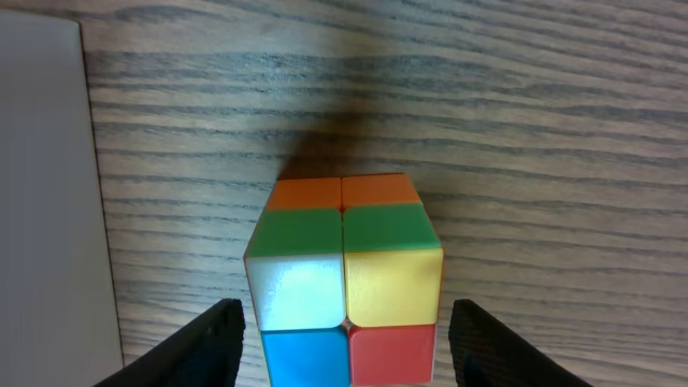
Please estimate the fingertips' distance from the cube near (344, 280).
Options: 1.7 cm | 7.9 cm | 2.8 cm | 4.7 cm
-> 1.7 cm
